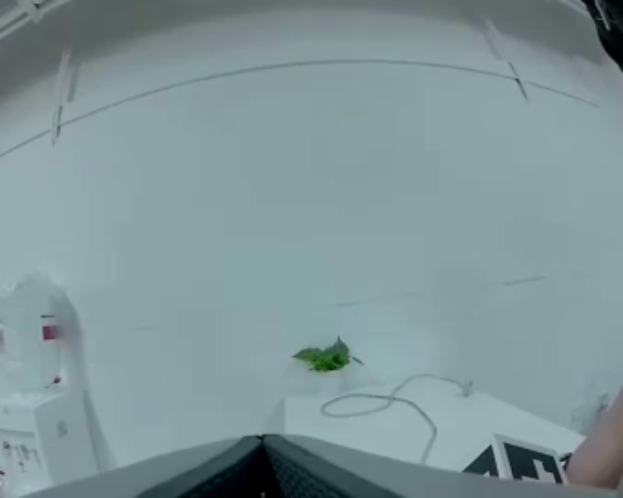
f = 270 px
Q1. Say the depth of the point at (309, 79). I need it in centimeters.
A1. roughly 122.1 centimeters

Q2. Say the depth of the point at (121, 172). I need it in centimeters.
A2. roughly 104.1 centimeters

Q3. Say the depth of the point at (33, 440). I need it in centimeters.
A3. roughly 49.4 centimeters

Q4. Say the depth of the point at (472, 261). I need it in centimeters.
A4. roughly 111.9 centimeters

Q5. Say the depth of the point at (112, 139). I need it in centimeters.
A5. roughly 107.2 centimeters

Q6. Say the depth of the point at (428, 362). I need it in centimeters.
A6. roughly 100.8 centimeters

